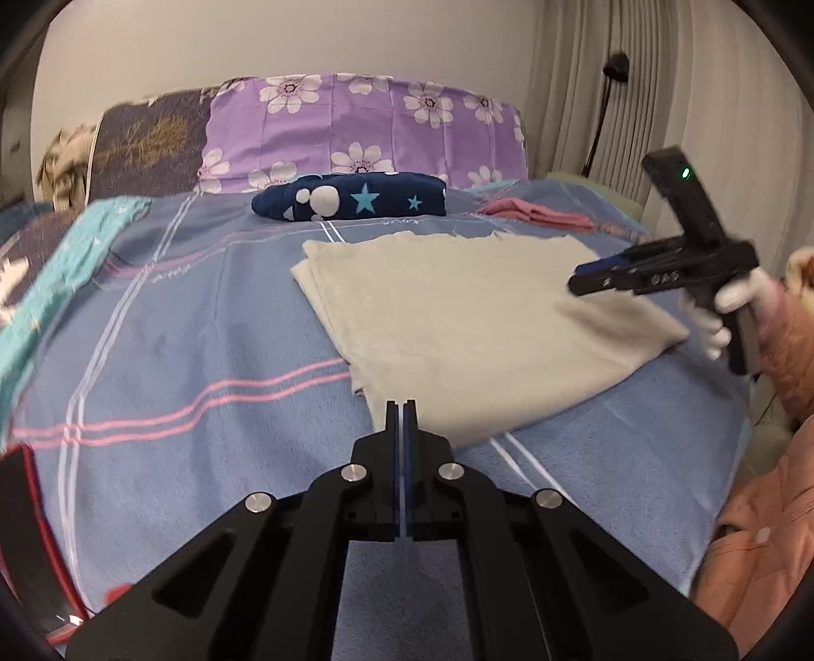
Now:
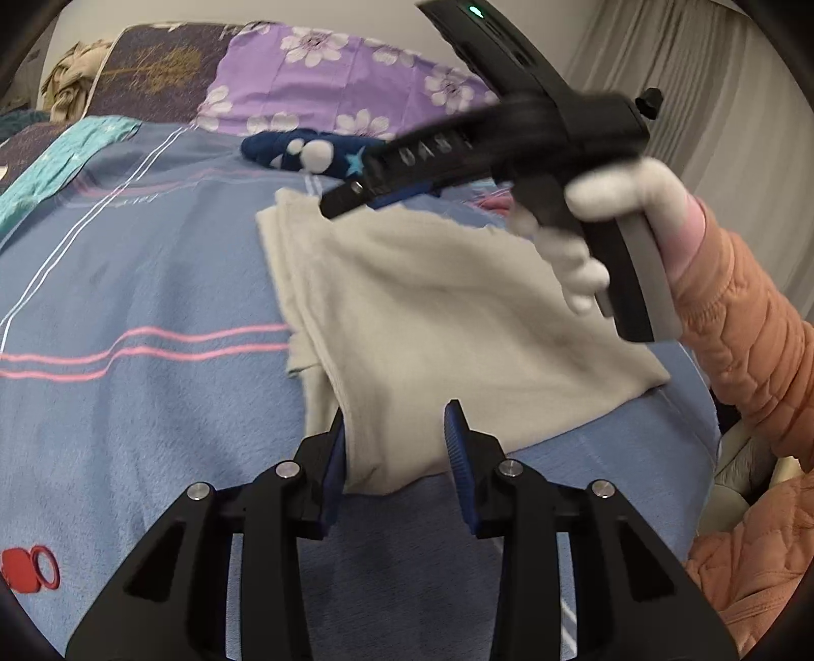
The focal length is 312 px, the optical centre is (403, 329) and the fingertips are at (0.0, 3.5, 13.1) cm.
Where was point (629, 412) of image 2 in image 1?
[652, 371]
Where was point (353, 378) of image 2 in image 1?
[408, 384]
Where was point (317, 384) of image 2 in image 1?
[377, 396]
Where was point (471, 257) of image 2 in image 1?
[484, 267]
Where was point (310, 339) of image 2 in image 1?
[366, 364]
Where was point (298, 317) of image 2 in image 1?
[351, 348]
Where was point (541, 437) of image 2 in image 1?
[569, 403]
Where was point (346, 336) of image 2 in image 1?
[394, 356]
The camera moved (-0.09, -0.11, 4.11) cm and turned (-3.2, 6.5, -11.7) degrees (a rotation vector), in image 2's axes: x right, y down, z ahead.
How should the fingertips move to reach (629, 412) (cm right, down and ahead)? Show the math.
Match in image 1: (652, 371)
Lens distortion: too large to triangulate
Depth by eye ~ 21.3 cm
Right of the camera ~ 19.8 cm
Down from the camera ~ 7.2 cm
From the fingertips = (right, down, depth) - fingertips = (19.8, 7.2, 21.3) - (0.0, 3.5, 13.1) = (19.8, 3.7, 8.2) cm
Would closing now pinch that exact spot? no
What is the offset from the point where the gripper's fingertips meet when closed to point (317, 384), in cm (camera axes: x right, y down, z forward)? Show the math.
Match in image 1: (377, 396)
Lens distortion: too large to triangulate
Depth by eye ~ 14.3 cm
Right of the camera ~ -4.1 cm
Down from the camera ~ 2.6 cm
From the fingertips = (right, down, depth) - fingertips = (-4.1, 2.6, 14.3) - (0.0, 3.5, 13.1) = (-4.1, -0.9, 1.2) cm
Would closing now pinch that exact spot? maybe
